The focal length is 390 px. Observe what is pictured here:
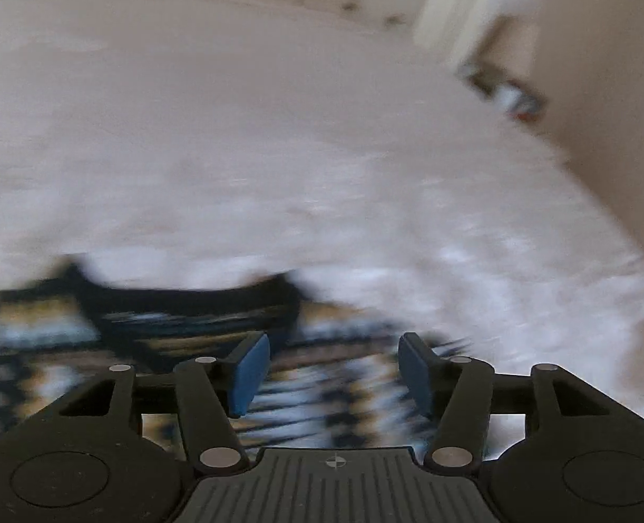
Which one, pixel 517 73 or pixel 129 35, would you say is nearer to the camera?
pixel 129 35

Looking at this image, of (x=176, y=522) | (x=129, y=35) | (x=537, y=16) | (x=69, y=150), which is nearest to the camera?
(x=176, y=522)

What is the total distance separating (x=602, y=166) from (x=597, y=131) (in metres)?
0.165

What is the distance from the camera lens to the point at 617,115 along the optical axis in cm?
125.5

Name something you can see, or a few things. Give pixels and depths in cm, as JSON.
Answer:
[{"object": "sweater", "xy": [128, 322], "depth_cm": 24.0}]

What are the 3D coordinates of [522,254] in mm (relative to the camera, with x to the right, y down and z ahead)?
(271, -8, 481)

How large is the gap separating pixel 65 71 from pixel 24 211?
355mm

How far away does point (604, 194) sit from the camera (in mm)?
1370

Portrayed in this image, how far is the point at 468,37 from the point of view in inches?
42.30

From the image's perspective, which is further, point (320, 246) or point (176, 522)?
point (320, 246)

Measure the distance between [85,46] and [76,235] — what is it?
1.702ft

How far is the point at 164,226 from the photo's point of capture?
31.8cm

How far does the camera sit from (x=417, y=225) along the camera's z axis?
1.480 ft

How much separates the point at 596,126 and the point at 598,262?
1261mm

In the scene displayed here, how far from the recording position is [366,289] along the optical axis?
1.122 feet

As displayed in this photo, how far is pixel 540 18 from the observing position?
3.573ft

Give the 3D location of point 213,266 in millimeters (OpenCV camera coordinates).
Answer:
(-87, 4, 304)

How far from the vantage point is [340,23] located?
3.178 ft
